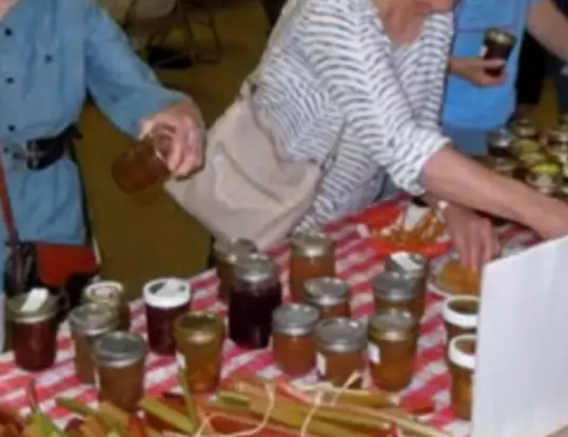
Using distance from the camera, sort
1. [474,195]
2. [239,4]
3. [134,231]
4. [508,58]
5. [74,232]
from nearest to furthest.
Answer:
[474,195] < [74,232] < [508,58] < [134,231] < [239,4]

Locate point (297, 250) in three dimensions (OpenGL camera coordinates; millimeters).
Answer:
(22, -52, -1980)

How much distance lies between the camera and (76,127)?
2403mm

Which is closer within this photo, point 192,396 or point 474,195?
point 192,396

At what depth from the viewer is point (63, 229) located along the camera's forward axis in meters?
2.21

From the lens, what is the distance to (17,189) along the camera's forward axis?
2123 millimetres

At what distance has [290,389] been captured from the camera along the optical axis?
162 centimetres

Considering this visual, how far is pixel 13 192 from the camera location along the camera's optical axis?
6.96 feet

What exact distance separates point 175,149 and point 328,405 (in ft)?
1.97

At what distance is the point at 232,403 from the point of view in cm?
157

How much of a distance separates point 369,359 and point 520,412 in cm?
23

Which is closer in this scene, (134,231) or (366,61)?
(366,61)

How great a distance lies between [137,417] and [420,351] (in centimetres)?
51

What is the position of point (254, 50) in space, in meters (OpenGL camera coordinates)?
(-0.19, 1.08, -7.66)

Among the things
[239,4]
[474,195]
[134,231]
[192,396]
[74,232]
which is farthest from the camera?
[239,4]

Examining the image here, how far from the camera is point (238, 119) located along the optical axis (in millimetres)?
2213

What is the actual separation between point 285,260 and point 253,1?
7.34m

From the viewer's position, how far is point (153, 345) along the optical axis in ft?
5.91

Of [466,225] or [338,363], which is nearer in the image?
[338,363]

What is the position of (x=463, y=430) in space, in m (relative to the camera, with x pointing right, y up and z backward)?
(0.24, -0.29, -1.66)

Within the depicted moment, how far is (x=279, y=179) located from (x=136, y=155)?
0.27 metres

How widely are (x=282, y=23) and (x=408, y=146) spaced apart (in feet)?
1.31

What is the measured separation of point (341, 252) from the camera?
2.23 m
